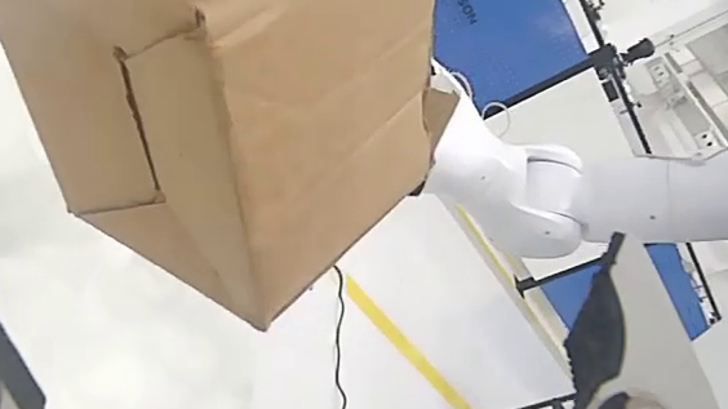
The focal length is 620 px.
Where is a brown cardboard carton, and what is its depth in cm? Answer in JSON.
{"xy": [216, 45], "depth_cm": 9.8}
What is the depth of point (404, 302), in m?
2.633
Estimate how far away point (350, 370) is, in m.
2.051
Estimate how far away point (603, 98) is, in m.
3.536
